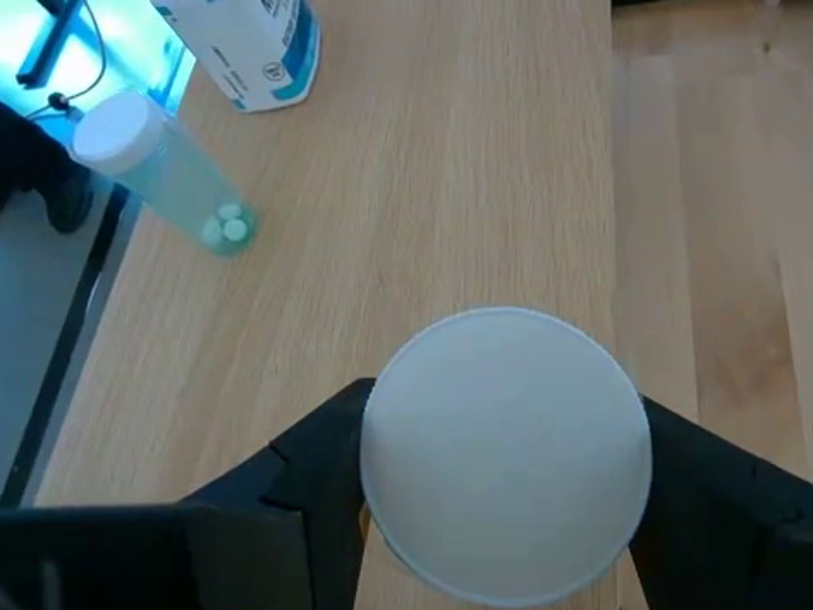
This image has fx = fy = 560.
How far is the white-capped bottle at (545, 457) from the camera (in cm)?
8.1
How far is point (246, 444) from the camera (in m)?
0.182
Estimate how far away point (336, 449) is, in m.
0.075
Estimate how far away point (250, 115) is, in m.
0.246
